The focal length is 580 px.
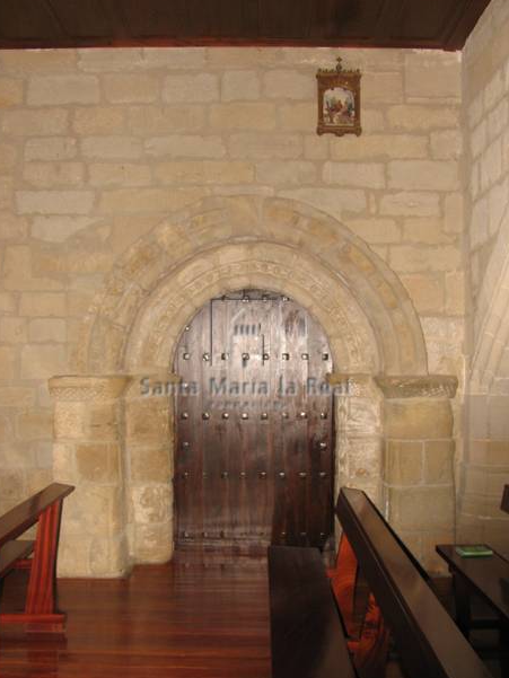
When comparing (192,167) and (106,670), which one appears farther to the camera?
(192,167)

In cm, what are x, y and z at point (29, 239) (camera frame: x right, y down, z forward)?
(-146, -64, 377)

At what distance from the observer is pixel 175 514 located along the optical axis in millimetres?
4166

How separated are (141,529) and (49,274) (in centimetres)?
179

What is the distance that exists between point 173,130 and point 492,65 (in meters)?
1.93

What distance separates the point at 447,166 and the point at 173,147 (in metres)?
1.78

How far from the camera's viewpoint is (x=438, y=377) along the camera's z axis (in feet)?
12.1

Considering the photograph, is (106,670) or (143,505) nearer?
(106,670)

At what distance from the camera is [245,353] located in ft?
13.6

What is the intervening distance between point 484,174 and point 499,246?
20.0 inches

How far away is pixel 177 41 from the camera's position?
374 cm

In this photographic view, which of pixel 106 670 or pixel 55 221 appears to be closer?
pixel 106 670

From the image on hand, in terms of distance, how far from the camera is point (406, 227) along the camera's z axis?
379 centimetres

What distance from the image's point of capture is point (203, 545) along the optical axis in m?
4.12

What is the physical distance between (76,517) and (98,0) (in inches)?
120

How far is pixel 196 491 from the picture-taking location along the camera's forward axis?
13.6ft

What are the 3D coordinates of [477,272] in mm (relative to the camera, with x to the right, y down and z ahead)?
(1349, -401, 3541)

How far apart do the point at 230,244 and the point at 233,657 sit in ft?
8.03

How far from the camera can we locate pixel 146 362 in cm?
391

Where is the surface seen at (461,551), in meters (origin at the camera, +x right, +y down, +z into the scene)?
(1.01, 1.04, 2.82)

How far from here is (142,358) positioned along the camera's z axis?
3.90 meters
